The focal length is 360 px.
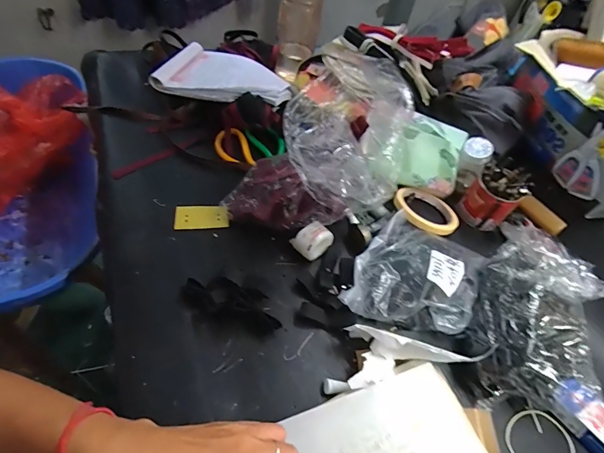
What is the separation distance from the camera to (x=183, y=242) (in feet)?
1.514

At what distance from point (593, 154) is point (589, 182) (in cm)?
3.9

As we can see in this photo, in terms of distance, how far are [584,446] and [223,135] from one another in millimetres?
591

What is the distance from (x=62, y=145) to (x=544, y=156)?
32.40 inches

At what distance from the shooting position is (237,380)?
37.0 cm

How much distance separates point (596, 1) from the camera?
0.529 metres

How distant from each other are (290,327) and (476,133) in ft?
1.274

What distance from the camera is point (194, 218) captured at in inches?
18.85

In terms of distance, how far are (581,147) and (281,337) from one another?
1.433ft

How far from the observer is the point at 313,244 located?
437 millimetres

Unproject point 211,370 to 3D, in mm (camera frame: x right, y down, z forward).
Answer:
(-92, 146, 371)

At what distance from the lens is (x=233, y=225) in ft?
1.555

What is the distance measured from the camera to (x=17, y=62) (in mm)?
849

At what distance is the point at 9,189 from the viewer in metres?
0.764

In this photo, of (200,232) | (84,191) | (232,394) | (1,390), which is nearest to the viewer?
(1,390)

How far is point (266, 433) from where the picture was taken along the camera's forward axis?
0.272 m

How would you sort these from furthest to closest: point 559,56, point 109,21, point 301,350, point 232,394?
point 109,21 → point 559,56 → point 301,350 → point 232,394

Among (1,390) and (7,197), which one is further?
(7,197)

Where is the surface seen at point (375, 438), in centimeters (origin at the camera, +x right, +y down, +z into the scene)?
(6.4, 18.4, 31.6)

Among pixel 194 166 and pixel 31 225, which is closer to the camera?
pixel 194 166

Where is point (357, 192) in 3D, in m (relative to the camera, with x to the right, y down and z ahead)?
(0.051, -0.032, 0.335)

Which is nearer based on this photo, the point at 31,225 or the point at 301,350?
the point at 301,350

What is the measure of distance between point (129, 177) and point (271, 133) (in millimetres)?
220
